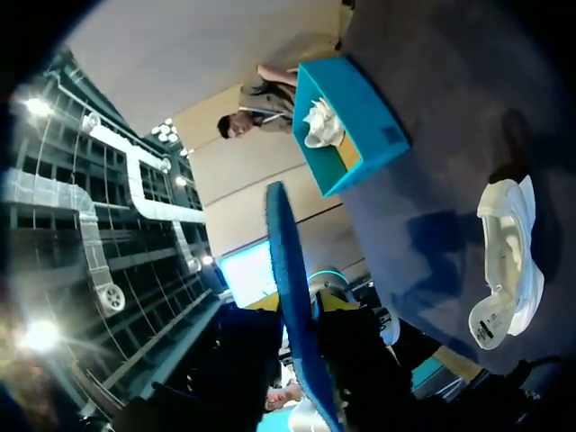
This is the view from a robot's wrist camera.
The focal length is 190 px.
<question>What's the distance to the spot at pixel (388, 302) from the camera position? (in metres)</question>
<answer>0.83</answer>
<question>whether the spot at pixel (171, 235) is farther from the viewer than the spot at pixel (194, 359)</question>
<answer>yes</answer>
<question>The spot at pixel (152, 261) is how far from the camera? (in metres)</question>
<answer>3.84</answer>
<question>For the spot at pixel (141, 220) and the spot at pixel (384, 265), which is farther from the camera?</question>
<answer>spot at pixel (141, 220)</answer>
